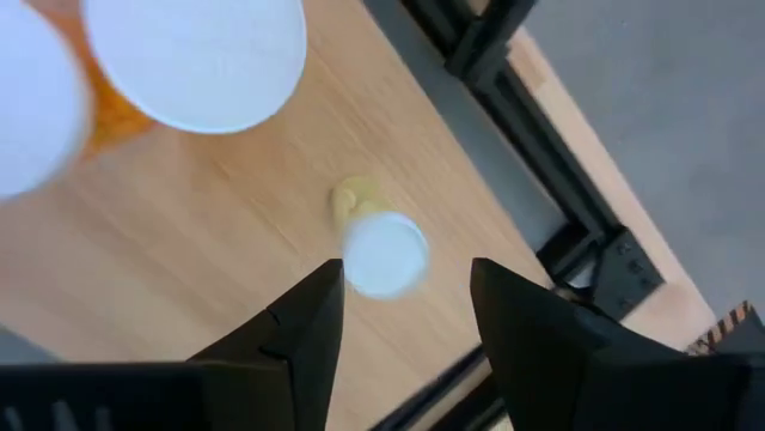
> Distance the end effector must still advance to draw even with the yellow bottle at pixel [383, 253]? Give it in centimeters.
Roughly 0.7 cm.
